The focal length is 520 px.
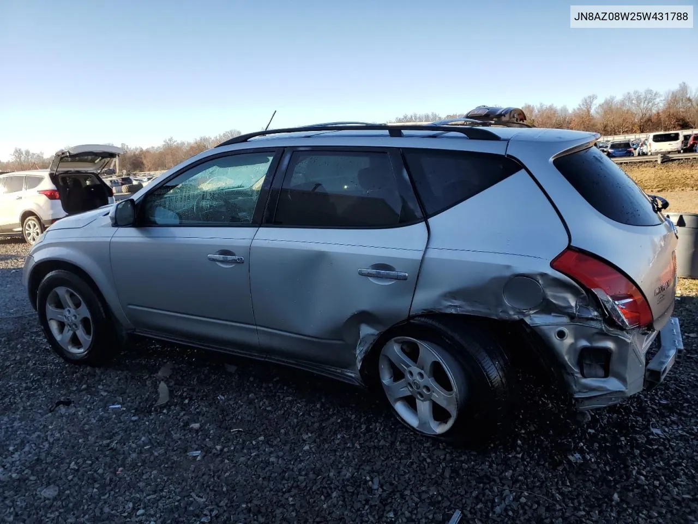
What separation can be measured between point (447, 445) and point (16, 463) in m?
2.33

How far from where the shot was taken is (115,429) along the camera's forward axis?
10.2ft

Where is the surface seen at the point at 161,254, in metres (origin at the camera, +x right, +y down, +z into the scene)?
(-1.25, -0.05, 3.45)

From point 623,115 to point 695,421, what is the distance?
81488mm

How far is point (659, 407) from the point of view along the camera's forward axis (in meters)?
3.06

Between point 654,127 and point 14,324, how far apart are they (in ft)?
255

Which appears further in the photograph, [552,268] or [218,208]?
[218,208]

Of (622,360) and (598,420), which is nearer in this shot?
(622,360)

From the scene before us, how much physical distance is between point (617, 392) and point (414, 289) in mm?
1026

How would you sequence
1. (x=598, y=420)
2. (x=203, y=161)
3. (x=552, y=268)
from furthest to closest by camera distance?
(x=203, y=161) → (x=598, y=420) → (x=552, y=268)

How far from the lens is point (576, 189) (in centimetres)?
245

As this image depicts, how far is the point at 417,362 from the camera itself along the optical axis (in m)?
2.69

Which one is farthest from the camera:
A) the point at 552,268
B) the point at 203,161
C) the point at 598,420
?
the point at 203,161

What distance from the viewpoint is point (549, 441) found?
2.77 m

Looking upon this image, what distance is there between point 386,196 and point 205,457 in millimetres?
1714

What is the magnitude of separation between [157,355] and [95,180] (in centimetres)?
824

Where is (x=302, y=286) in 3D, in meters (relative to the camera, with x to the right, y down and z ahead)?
(-0.26, 0.14, 2.96)

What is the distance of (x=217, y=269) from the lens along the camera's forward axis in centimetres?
322

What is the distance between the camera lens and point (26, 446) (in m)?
2.95

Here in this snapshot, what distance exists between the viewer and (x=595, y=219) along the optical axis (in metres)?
2.37

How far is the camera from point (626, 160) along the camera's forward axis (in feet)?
94.5

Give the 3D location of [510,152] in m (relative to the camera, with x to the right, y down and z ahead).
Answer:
(0.79, -0.54, 2.54)

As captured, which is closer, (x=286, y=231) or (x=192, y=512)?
(x=192, y=512)
